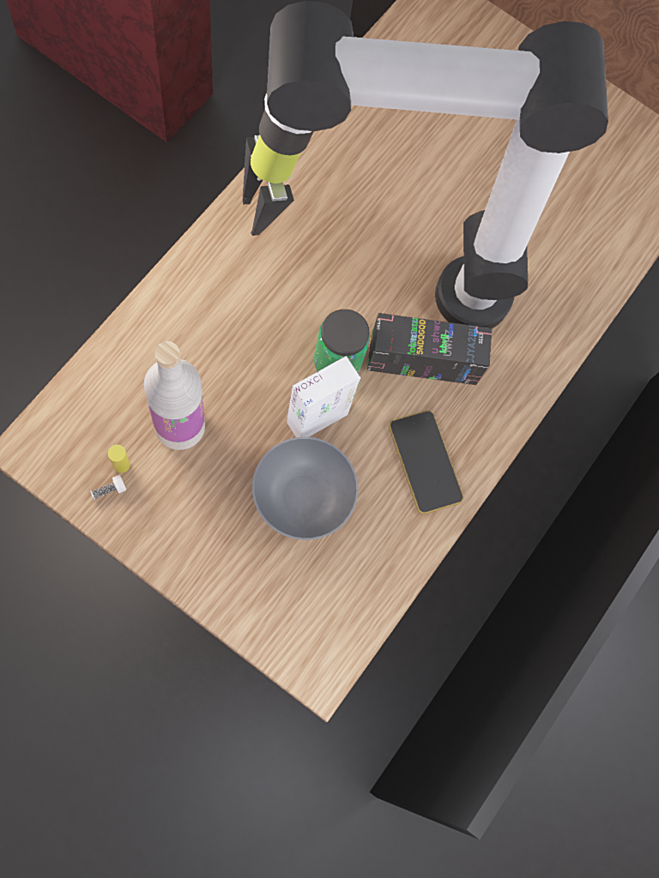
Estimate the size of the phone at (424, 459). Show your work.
Physical size ≈ 15.3 cm
Opposite edges: (409, 415), (442, 508)
Apparent size = √((442 − 409)² + (508 − 415)²) = 99 px
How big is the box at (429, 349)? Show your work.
Physical size ≈ 17.9 cm
Opposite edges: (370, 341), (489, 357)
Apparent size = √((489 − 370)² + (357 − 341)²) = 120 px
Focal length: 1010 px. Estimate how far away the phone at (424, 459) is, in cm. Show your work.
Distance = focal length × physical size / apparent size = 1010 × 15.3 / 99 = 156.1 cm
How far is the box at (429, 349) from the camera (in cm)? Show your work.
Distance = focal length × physical size / apparent size = 1010 × 17.9 / 120 = 150.7 cm
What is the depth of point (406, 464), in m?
1.528
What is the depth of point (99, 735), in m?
2.142
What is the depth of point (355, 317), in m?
1.465
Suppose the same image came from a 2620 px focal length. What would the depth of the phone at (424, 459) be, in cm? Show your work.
Distance = focal length × physical size / apparent size = 2620 × 15.3 / 99 = 404.9 cm
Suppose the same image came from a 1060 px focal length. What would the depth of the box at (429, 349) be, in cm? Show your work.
Distance = focal length × physical size / apparent size = 1060 × 17.9 / 120 = 158.1 cm
